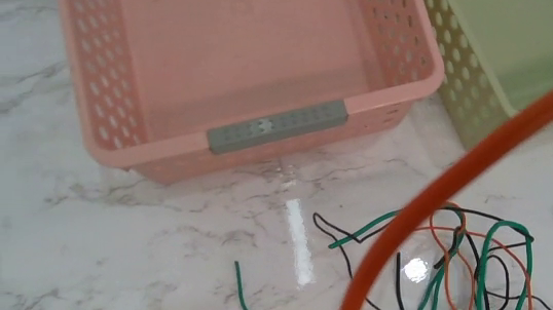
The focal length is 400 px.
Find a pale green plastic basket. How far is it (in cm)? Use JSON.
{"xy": [517, 31], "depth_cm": 33.4}
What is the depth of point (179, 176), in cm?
28.4
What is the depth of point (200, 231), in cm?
29.4
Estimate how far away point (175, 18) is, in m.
0.323
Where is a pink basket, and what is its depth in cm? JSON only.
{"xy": [209, 71], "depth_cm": 31.5}
